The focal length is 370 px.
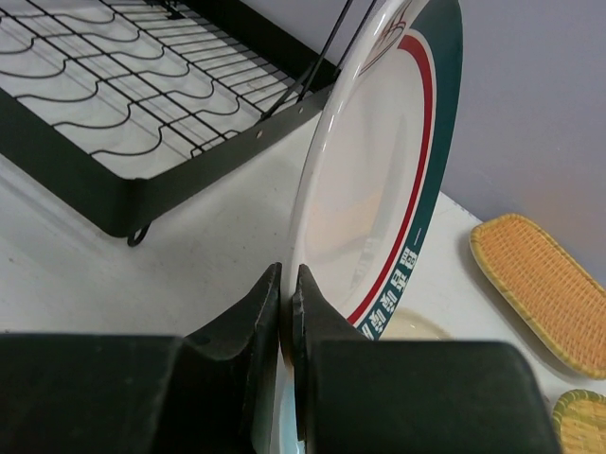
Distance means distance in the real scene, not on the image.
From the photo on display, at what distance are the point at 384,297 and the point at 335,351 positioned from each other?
219mm

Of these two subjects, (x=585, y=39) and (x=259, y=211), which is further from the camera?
(x=585, y=39)

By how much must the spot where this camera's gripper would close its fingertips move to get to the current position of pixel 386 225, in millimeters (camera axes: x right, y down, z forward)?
(61, -21, 94)

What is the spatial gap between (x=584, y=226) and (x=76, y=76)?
2.013 ft

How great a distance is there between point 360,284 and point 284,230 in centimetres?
12.1

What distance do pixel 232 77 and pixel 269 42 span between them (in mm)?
110

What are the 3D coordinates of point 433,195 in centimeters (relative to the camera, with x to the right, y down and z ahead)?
(9.3, -2.7, 26.4)

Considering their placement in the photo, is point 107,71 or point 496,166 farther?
point 496,166

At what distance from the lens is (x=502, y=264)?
0.439m

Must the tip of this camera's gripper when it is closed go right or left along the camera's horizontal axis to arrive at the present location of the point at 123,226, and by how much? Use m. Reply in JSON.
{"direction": "left", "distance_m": 0.105}

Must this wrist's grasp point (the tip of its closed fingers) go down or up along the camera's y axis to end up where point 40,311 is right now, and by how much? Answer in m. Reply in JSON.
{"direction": "down", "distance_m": 0.029}

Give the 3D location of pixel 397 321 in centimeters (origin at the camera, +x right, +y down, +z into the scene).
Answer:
(7.8, 7.4, 30.9)

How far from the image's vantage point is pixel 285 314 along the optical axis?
0.370 ft

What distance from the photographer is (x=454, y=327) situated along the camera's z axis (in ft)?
1.149

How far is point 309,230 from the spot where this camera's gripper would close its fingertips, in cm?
2.1

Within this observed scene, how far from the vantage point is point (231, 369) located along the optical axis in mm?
64

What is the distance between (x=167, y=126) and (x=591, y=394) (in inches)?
18.23

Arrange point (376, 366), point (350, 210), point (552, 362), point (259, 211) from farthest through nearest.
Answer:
point (552, 362) > point (259, 211) > point (350, 210) > point (376, 366)

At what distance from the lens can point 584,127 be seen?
43.4 centimetres

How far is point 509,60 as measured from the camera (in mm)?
433

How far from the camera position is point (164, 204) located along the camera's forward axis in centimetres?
24.9

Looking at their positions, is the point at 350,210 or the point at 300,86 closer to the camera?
the point at 350,210

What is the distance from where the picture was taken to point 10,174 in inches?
10.01

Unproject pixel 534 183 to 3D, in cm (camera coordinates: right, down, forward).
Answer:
(30.8, -6.5, 49.0)

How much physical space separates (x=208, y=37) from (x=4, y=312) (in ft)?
1.443

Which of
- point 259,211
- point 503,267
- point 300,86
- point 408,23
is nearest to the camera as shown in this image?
point 408,23

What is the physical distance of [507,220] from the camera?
0.495 metres
